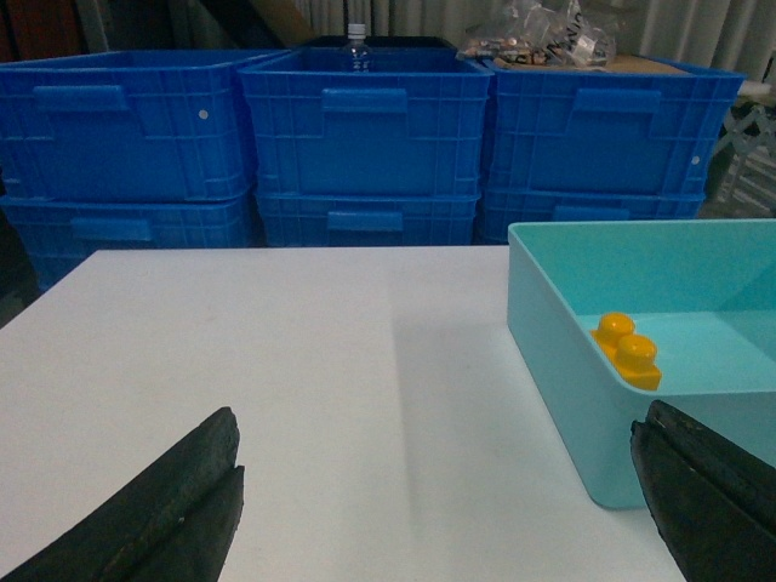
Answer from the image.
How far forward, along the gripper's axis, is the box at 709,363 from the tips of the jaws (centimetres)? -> 26.3 centimeters
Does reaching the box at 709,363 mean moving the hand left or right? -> right
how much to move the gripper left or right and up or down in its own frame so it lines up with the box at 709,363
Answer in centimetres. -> right: 26.5 centimeters / down: 19.2 centimeters
